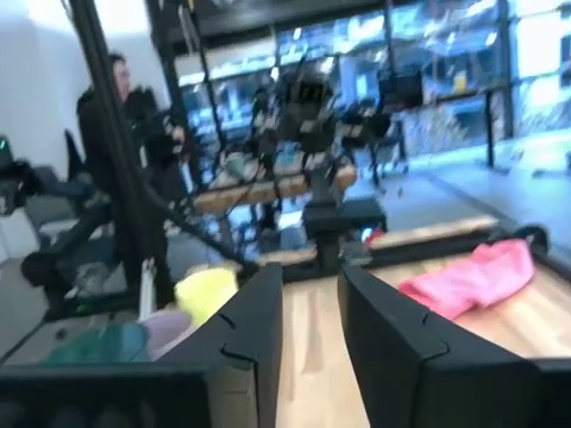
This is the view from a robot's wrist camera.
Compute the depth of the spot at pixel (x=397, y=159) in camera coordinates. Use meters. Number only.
4.68
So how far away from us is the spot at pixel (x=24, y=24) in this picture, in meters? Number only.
3.46
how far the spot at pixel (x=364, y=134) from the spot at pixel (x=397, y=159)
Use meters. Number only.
4.28
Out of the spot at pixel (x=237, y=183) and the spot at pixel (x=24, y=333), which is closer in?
spot at pixel (x=237, y=183)
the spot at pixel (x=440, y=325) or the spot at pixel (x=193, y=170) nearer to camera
spot at pixel (x=440, y=325)
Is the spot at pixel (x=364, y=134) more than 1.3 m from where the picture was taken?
no
